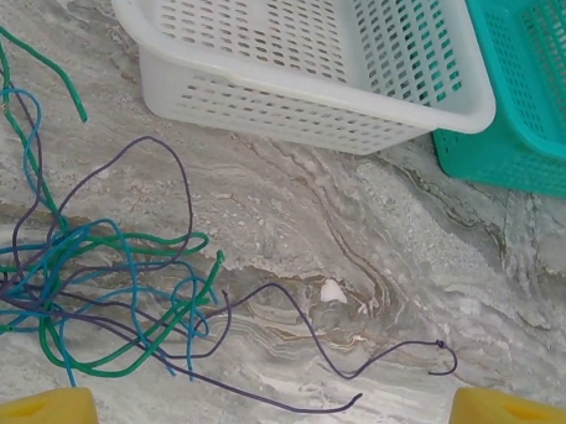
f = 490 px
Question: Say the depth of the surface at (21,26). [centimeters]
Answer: About 33.2cm.

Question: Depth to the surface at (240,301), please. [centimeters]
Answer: About 31.5cm.

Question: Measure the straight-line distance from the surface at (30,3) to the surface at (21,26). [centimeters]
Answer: About 2.3cm.

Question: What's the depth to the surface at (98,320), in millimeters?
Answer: About 271mm.

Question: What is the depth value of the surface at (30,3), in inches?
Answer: About 13.5in.

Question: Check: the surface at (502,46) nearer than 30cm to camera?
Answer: No.

